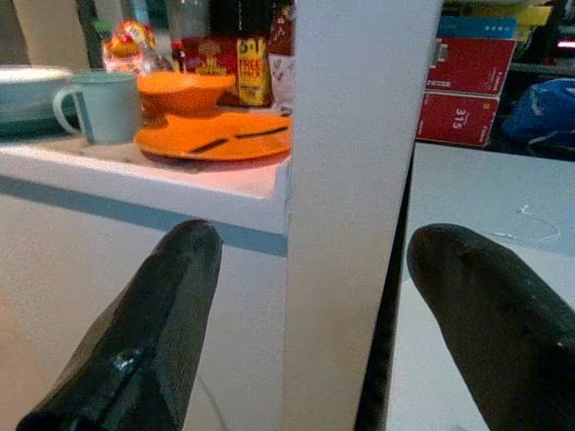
Please determine whether the spot at (119, 122) is closer to the camera than the white post near (356, 179). Reply YES or NO.
NO

Please determine whether the spot at (15, 212) is closer to the camera than the spot at (290, 193). Reply YES or NO.
NO

Please determine whether the spot at (258, 334) is closer to the camera than the spot at (421, 58). Reply YES or NO.
NO

